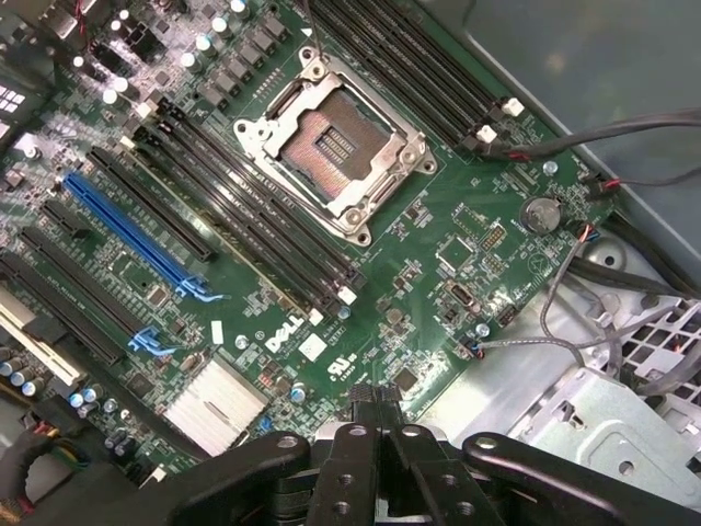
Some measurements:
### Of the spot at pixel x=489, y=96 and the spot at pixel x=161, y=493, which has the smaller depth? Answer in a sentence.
Looking at the spot at pixel x=489, y=96 and the spot at pixel x=161, y=493, what sits nearer the lens is the spot at pixel x=161, y=493.

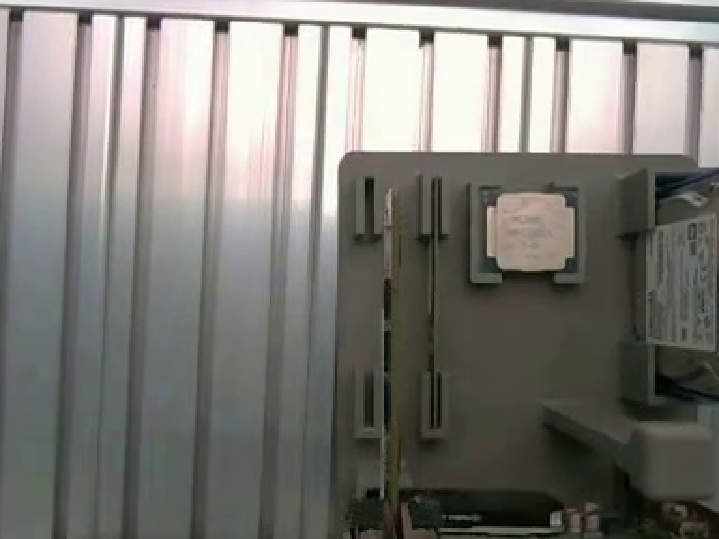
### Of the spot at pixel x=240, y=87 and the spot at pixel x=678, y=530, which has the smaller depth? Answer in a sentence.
Looking at the spot at pixel x=240, y=87 and the spot at pixel x=678, y=530, what sits nearer the lens is the spot at pixel x=678, y=530.

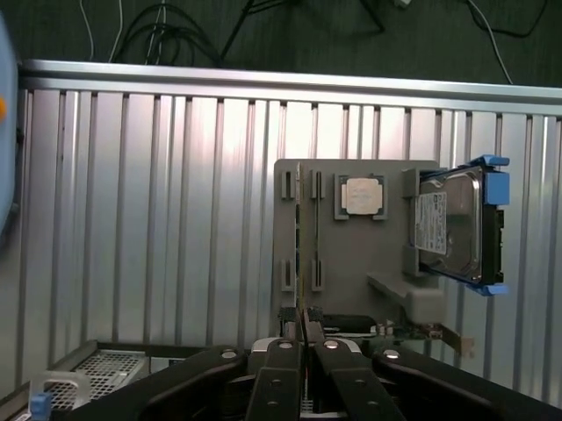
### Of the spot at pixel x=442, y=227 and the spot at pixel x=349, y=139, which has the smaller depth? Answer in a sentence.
Looking at the spot at pixel x=442, y=227 and the spot at pixel x=349, y=139, what sits nearer the lens is the spot at pixel x=442, y=227.

